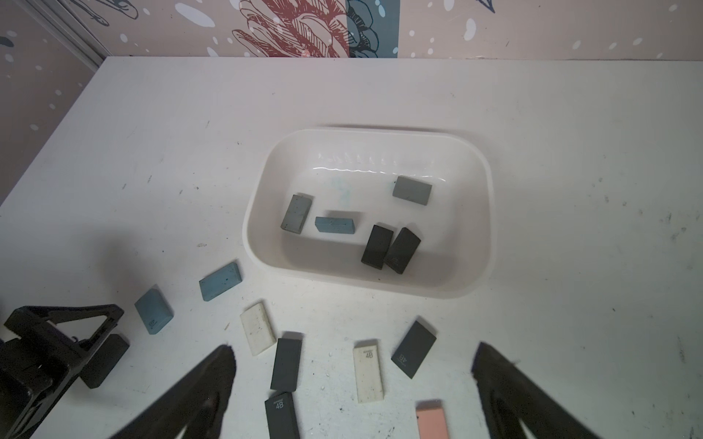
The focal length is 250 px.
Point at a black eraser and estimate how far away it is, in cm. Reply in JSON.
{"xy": [411, 352], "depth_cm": 24.6}
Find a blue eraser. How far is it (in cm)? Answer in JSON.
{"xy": [225, 278], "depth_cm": 29.4}
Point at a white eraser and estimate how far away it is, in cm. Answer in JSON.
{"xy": [255, 319], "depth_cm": 27.3}
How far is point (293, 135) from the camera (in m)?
0.293
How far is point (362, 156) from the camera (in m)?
0.320
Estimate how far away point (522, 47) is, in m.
0.406
